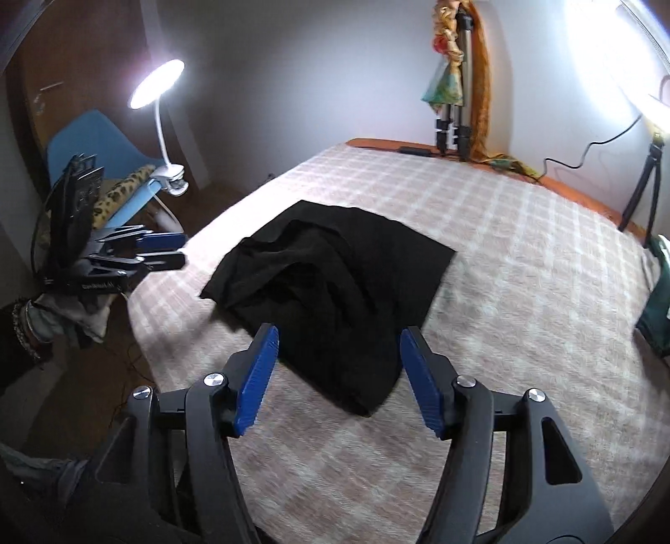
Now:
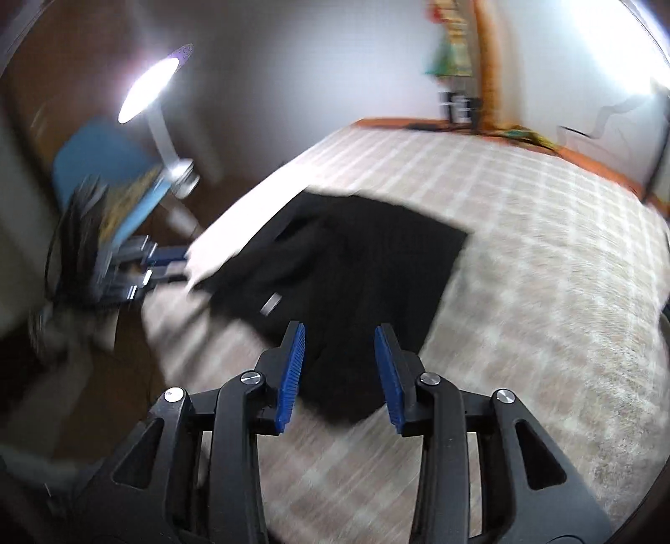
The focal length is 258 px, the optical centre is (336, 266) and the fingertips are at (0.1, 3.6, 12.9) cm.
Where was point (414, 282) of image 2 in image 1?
[404, 293]
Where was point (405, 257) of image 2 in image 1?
[395, 270]
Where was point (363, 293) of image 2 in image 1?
[355, 301]
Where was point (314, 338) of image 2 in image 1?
[310, 340]
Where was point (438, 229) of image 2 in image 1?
[427, 246]
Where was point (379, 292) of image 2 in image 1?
[371, 301]
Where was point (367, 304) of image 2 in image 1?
[359, 311]
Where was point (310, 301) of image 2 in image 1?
[304, 305]
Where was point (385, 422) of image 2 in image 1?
[378, 421]
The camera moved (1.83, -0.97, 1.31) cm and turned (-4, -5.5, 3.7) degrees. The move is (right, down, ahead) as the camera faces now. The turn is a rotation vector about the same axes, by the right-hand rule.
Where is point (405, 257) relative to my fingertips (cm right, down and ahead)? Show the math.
In image 1: (395, 270)
Lens distortion: small
Corrected for the turn = (395, 270) rotated by (4, 5.5, -3.7) degrees = (421, 247)
Shift in x = 421 − 405 = 16 px
Pixels from centre = 421 − 336 = 85 px
Depth = (focal length × move right − pixels from centre × move ahead) / shift = (258 × 1.83 − 85 × 1.31) / 16 = (472.14 − 111.35) / 16 = 360.79 / 16 = 22.5 cm
Right of the camera ≈ 6.2 cm
Down from the camera ≈ -0.7 cm
Offset = (right, down, depth) − fingertips = (6.2, -0.7, 22.5) − (0.1, 3.6, 12.9) = (6.1, -4.3, 9.6) cm
Between the fingers? no
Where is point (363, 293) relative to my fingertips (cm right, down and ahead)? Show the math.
In image 1: (355, 301)
Lens distortion: small
Corrected for the turn = (355, 301) rotated by (4, 5.5, -3.7) degrees = (382, 281)
Shift in x = 382 − 363 = 19 px
Pixels from centre = 382 − 336 = 46 px
Depth = (focal length × move right − pixels from centre × move ahead) / shift = (258 × 1.83 − 46 × 1.31) / 19 = (472.14 − 60.26) / 19 = 411.88 / 19 = 21.7 cm
Right of the camera = (x − centre x) × depth / focal length = (363 − 336) × 21.7 / 258 = 2.3 cm
Down from the camera = (y − centre y) × depth / focal length = (293 − 266) × 21.7 / 258 = 2.3 cm
Offset = (right, down, depth) − fingertips = (2.3, 2.3, 21.7) − (0.1, 3.6, 12.9) = (2.2, -1.3, 8.8) cm
Between the fingers? no
